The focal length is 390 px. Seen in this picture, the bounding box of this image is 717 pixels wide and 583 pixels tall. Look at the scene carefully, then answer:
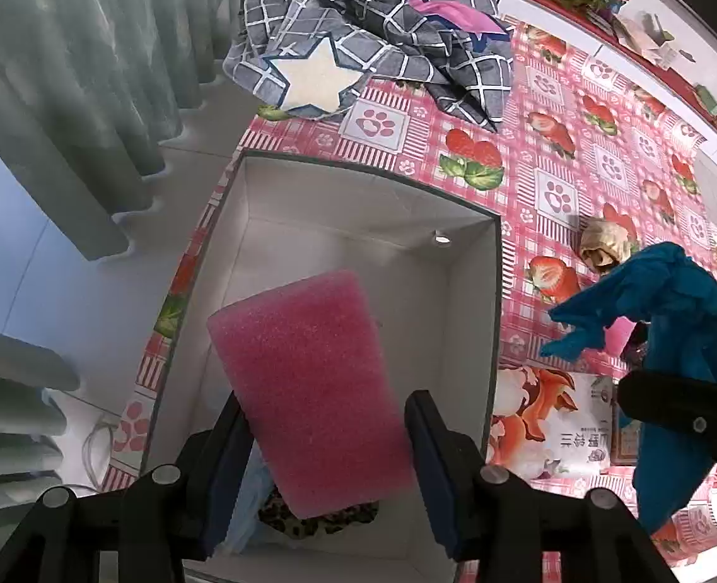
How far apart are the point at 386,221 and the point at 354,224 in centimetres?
3.0

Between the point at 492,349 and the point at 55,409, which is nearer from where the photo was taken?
the point at 492,349

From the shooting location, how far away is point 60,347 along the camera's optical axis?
2.457ft

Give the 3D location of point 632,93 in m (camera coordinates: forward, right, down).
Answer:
(0.546, 0.545, -0.388)

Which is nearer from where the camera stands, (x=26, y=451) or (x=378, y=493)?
(x=378, y=493)

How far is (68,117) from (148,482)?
0.741m

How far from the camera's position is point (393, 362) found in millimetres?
323

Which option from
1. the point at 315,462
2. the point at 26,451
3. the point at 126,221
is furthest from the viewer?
the point at 126,221

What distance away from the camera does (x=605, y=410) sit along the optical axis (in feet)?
0.937

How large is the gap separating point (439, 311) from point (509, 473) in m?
0.274

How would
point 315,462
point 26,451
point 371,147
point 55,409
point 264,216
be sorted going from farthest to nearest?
point 55,409 > point 26,451 > point 371,147 > point 264,216 > point 315,462

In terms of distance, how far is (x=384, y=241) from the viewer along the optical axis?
357 mm

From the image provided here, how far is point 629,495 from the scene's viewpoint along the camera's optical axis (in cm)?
32.8

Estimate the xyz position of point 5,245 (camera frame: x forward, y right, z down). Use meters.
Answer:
(0.796, -1.048, -0.151)

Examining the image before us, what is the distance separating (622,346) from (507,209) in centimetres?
20.3

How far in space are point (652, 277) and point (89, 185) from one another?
932 millimetres

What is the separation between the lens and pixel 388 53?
0.399m

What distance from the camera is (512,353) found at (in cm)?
35.6

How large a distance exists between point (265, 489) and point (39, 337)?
908 mm

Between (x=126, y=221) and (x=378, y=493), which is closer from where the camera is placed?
(x=378, y=493)

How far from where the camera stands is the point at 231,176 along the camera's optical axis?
254mm

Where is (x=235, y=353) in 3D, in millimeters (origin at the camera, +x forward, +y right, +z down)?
(99, -33, 16)

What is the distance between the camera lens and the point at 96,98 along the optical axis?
1.816ft
